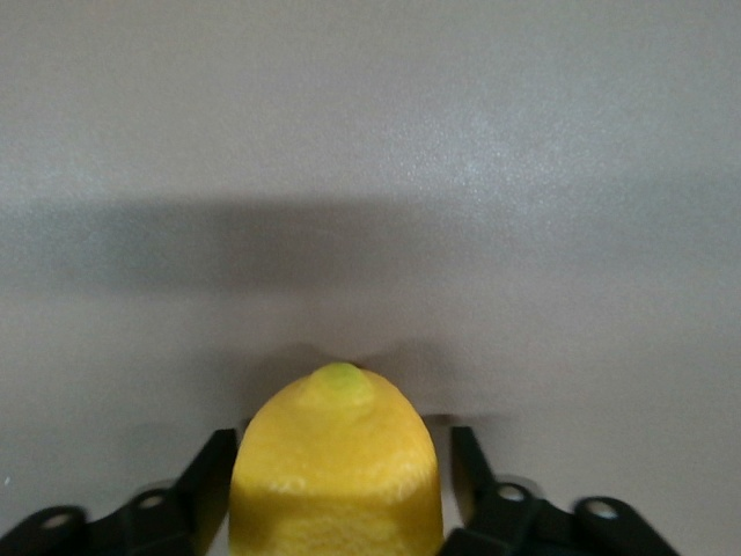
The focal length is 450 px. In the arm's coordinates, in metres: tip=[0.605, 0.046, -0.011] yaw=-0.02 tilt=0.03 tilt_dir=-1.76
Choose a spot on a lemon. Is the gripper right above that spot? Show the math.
Lemon: pixel (336, 475)
Where the gripper would land: (343, 442)
Error right in the image ≈ 0.001 m
Error up in the image ≈ 0.017 m (measured in the arm's xy plane; from this camera angle, the point appears below the landing spot)
Image right, in the arm's axes = (cos(yaw), sin(yaw)) = (cos(-0.02), sin(-0.02)) = (1.000, -0.020)
Image up, in the arm's axes = (-sin(yaw), cos(yaw)) = (0.020, 1.000)
Move = error right * image right + error up * image up = 0.001 * (1.000, -0.020) + 0.017 * (0.020, 1.000) = (0.001, 0.017) m
New position = tip + move = (0.605, 0.046) + (0.001, 0.017) = (0.606, 0.063) m
Distance to move = sqrt(0.001^2 + 0.017^2) = 0.017 m
Lined up (within 0.02 m)? 0.017 < 0.02, so yes
